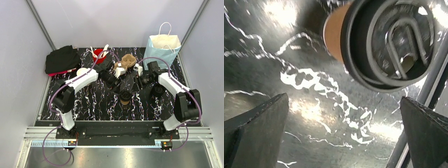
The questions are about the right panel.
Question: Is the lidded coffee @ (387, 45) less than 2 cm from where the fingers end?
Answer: No

